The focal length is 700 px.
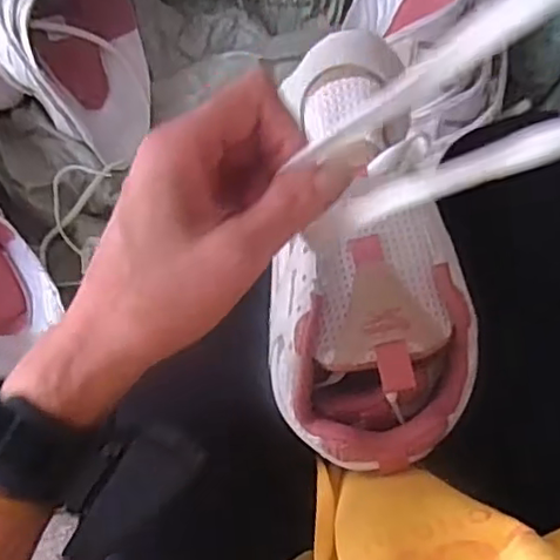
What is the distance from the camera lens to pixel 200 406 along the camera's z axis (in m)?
0.47

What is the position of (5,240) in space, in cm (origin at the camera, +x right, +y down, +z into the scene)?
(-26.3, -3.6, 66.6)

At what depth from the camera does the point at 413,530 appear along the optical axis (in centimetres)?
28.3

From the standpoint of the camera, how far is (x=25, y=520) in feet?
0.84

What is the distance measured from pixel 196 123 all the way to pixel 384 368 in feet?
0.47

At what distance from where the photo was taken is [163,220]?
0.25 meters

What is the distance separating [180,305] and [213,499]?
25.1cm

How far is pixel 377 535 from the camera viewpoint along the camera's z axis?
11.18 inches

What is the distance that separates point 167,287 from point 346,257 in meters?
0.13

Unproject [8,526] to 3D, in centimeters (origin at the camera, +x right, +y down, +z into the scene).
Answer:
(-10.2, 9.3, 24.7)

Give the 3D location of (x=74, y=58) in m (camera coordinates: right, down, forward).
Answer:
(-0.216, -0.226, 0.760)

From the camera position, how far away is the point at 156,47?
0.79 m

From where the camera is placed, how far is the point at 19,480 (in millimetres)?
237

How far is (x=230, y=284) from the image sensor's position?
0.25 m

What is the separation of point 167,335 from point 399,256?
146 mm

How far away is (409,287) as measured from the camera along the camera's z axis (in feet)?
1.13
